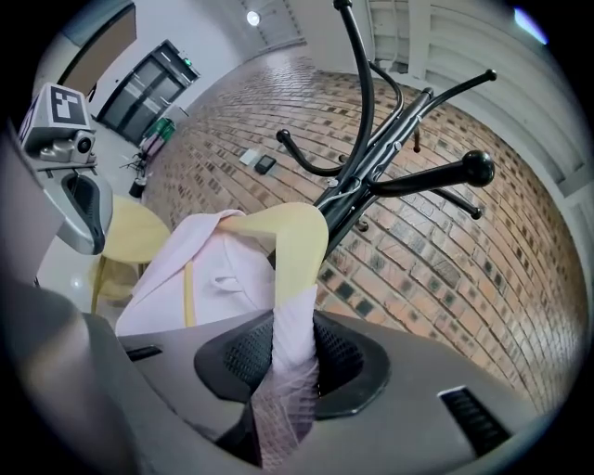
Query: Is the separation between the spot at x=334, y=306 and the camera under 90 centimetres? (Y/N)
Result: Y.
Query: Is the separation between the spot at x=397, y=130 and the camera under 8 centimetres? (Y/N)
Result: N.
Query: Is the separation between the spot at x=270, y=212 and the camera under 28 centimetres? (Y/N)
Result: Y.
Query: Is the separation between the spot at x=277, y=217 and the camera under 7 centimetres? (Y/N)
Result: N.
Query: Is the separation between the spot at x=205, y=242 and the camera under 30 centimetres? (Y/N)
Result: Y.
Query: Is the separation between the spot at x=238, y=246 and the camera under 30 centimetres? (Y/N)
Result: Y.
